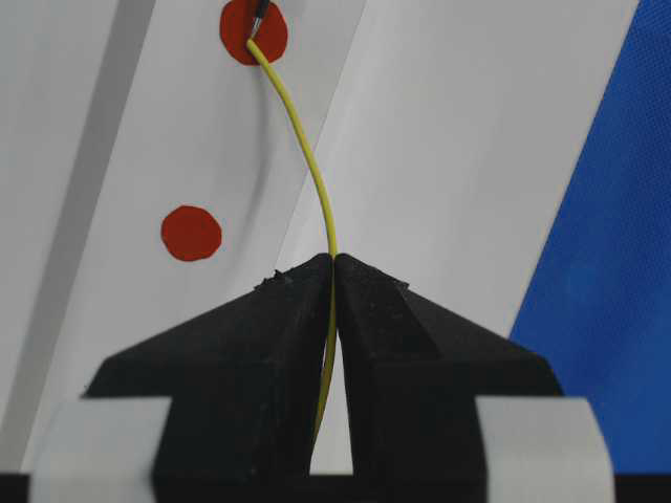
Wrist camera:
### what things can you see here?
yellow cable, red dots, white panels, blue fabric-like surface, black gripper fingers

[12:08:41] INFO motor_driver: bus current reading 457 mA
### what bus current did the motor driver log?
the log gives a bus current of 457 mA.

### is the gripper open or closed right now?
the gripper looks closed, with its two fingertips together.

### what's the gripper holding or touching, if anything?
it's pinching a thin yellow cable between its fingertips.

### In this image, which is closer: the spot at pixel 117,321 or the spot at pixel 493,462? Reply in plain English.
The spot at pixel 493,462 is the nearer one.

